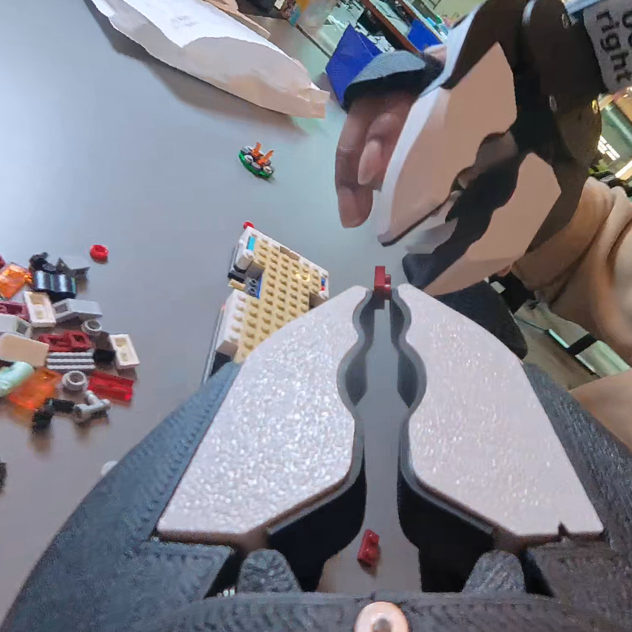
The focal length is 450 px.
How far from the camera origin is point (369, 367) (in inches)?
12.71

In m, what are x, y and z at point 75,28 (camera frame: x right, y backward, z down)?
(-0.178, -0.383, -0.220)

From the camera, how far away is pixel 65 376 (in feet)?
0.64

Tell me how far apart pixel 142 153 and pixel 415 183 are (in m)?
0.24

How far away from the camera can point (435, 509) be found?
6.6cm

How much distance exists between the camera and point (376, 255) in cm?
45.2

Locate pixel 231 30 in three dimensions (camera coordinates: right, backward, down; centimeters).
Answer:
(-7.3, -44.2, -26.6)

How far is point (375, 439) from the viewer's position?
277 mm

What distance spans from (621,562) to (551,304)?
440 mm

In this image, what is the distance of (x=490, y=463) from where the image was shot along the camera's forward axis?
70mm

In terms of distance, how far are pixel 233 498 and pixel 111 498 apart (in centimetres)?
1.8

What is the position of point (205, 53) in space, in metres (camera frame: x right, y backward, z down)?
(-0.092, -0.425, -0.234)

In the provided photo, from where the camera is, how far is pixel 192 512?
69 millimetres

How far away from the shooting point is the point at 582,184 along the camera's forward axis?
19.9 centimetres

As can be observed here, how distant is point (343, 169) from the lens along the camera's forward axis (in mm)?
198

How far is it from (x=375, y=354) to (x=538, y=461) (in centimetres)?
26.9

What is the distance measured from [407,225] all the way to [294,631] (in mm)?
118
